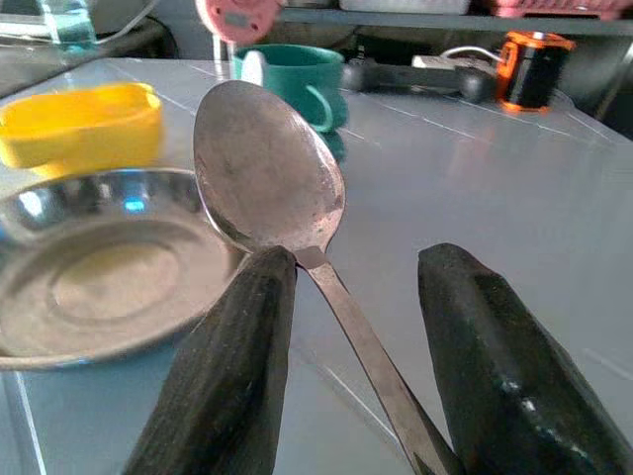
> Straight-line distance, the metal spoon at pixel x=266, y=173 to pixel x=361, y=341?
7.3 centimeters
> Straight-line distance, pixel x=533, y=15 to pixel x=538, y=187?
47.6 centimeters
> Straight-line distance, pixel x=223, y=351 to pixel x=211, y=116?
11.3 centimeters
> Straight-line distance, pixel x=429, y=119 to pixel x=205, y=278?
36.9 centimeters
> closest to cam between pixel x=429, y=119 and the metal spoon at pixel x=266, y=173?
The metal spoon at pixel x=266, y=173
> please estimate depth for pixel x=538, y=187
34.9 centimeters
